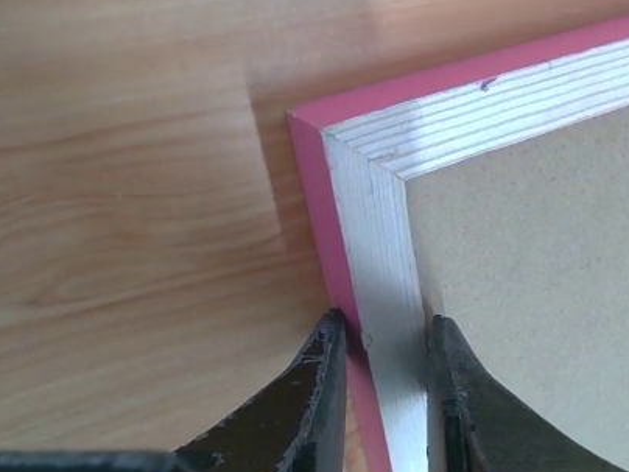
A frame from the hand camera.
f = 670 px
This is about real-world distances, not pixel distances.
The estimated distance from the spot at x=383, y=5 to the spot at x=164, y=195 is 6 cm.
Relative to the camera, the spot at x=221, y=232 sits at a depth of 14 cm.
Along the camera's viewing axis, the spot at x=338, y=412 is 9 cm out.
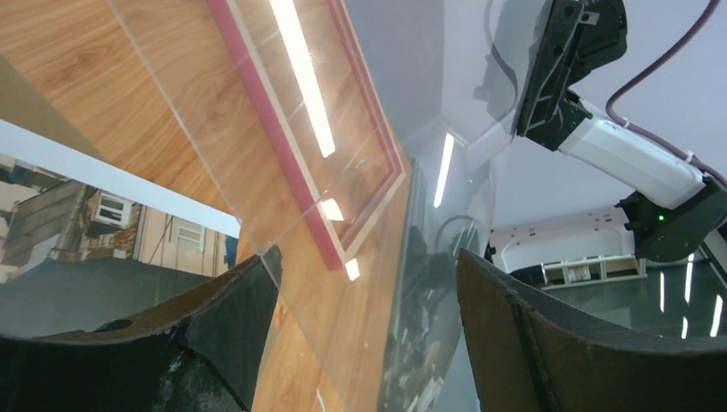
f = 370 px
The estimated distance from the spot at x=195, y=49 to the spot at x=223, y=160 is 10 cm.
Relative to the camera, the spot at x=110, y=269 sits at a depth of 21 cm.
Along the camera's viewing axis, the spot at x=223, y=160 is 31 cm out.
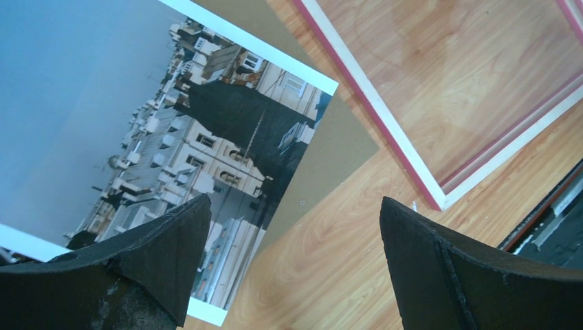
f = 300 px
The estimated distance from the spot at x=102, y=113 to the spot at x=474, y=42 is 45 cm.
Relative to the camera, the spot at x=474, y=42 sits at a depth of 38 cm.
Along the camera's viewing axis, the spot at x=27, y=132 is 30 cm out.
